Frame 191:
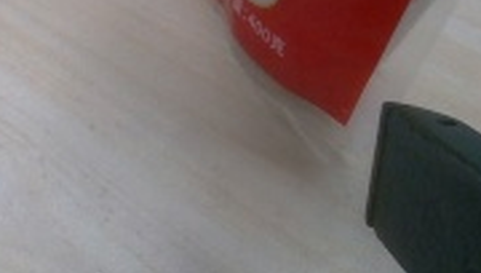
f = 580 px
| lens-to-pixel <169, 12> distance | 7.3 inches |
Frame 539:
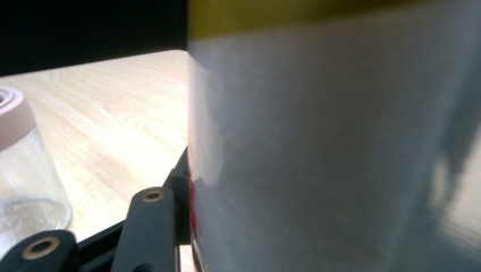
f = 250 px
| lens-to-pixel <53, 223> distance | 6.3 inches |
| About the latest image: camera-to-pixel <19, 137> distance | 5.2 inches |
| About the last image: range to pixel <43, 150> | 6.2 inches |
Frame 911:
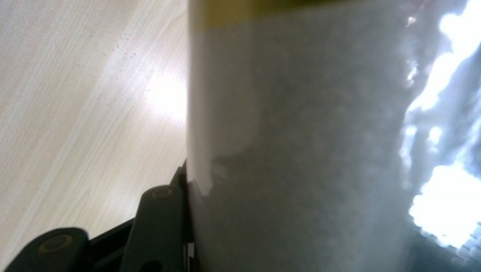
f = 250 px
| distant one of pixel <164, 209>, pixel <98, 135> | Pixel <98, 135> |
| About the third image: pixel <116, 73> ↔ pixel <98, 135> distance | 2.5 inches |
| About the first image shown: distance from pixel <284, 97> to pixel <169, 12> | 1.8 inches |
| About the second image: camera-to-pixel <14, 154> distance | 5.1 inches |
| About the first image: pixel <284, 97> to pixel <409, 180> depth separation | 3.1 inches |
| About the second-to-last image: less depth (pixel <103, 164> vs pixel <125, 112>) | Pixel <103, 164> |
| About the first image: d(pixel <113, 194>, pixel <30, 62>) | 1.9 inches |
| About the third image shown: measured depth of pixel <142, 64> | 10.0 inches |
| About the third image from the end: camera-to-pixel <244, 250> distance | 5.8 inches |
